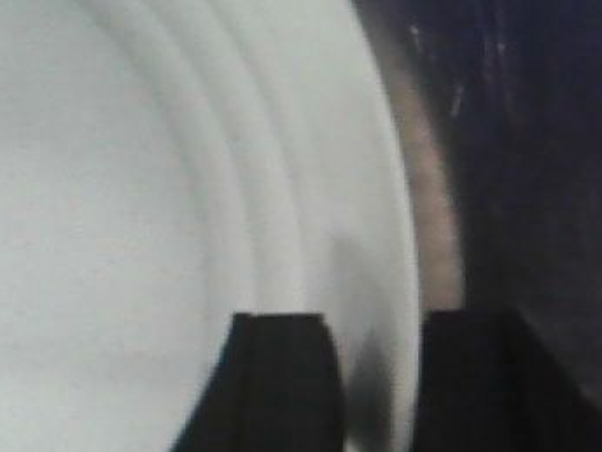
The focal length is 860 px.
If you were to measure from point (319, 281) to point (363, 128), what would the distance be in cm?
2.6

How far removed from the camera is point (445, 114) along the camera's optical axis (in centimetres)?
14.0

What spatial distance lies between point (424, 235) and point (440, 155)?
0.044 feet

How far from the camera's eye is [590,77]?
0.445ft

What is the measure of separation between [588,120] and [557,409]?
2.55 inches

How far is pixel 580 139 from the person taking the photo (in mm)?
136

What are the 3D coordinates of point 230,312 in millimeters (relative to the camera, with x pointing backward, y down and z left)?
(-147, 14, 12)

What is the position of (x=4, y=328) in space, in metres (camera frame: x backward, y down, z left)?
(-0.159, 0.017, 0.051)

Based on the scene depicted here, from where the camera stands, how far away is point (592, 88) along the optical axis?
0.136 meters

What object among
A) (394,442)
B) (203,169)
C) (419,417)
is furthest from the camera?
(203,169)

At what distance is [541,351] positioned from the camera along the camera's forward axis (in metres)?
0.097

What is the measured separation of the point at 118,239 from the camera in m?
0.152

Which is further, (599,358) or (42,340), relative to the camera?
(42,340)

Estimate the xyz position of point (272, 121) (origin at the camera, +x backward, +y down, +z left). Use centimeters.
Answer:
(-13.7, -1.6, 0.5)

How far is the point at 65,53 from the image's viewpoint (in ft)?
0.500

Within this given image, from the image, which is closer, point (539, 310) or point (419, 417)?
point (419, 417)

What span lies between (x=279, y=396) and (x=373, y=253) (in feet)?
0.136

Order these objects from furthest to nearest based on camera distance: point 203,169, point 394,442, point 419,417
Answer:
1. point 203,169
2. point 394,442
3. point 419,417

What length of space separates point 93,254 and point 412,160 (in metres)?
0.057

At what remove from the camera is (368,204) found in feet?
0.421

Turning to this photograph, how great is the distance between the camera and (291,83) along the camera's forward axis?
0.434ft

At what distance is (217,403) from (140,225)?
0.065m
